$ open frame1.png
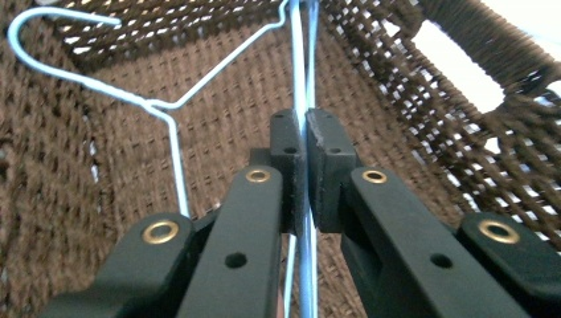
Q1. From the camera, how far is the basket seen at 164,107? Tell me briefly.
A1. The camera is separated from the basket seen at 164,107 by 24.6 centimeters.

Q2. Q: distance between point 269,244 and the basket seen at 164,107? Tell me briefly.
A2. A string stretched from point 269,244 to the basket seen at 164,107 would measure 22.1 centimeters.

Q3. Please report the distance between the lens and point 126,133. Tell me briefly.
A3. The camera is separated from point 126,133 by 23.3 centimeters.

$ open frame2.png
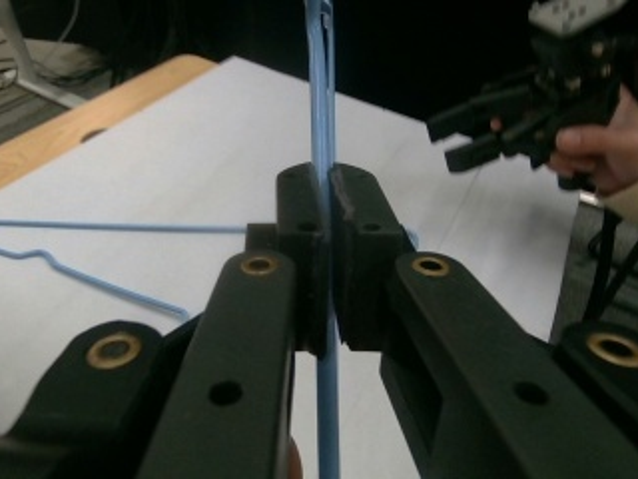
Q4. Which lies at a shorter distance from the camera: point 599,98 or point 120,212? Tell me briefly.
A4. Between point 599,98 and point 120,212, the one closer to the camera is point 599,98.

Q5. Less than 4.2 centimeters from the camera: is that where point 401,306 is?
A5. No

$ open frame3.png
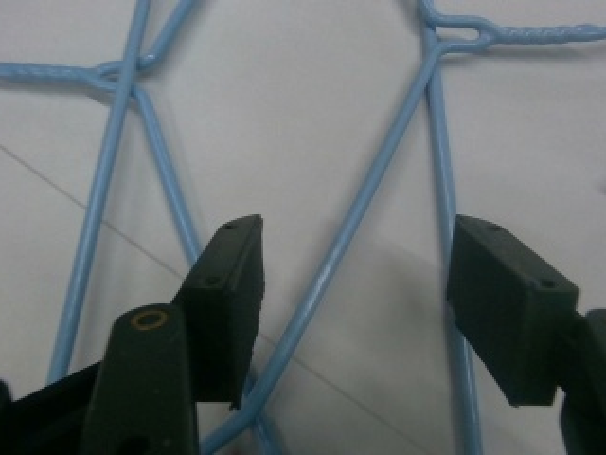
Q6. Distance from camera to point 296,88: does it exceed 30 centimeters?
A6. No

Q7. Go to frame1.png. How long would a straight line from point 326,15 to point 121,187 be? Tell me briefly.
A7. A string stretched from point 326,15 to point 121,187 would measure 25.8 centimeters.

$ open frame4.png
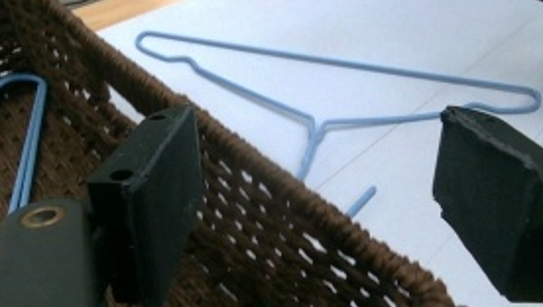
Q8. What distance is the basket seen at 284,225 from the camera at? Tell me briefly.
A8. The distance between the lens and the basket seen at 284,225 is 17.4 centimeters.

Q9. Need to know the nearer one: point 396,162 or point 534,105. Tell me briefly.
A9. Of point 396,162 and point 534,105, the shallower in depth is point 396,162.

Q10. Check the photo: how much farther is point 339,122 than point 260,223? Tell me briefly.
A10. The depth gap between point 260,223 and the farther point 339,122 is 17.4 centimeters.

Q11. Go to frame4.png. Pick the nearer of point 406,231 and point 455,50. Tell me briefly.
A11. Between point 406,231 and point 455,50, the one closer to the camera is point 406,231.

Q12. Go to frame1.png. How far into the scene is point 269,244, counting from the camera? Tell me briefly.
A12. The depth of point 269,244 is 5.7 centimeters.

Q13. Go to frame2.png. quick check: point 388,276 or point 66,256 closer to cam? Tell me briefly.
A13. Measured from the camera, the closer of point 388,276 and point 66,256 is point 388,276.

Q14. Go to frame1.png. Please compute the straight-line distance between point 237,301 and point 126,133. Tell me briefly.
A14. The direct distance between point 237,301 and point 126,133 works out to 22.6 centimeters.

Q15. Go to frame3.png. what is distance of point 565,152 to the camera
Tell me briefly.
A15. The z-distance from the camera to point 565,152 is 13.1 centimeters.

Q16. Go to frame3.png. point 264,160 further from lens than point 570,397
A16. Yes

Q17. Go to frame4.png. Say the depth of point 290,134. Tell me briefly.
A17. From where the picture was taken, point 290,134 is about 35.1 centimeters away.

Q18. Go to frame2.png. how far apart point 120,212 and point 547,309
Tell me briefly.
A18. A string stretched from point 120,212 to point 547,309 would measure 39.1 centimeters.

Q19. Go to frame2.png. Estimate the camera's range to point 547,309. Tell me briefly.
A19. Looking through the camera, point 547,309 is about 37.6 centimeters away.

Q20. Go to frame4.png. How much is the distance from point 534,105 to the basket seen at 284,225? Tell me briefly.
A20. A string stretched from point 534,105 to the basket seen at 284,225 would measure 32.6 centimeters.

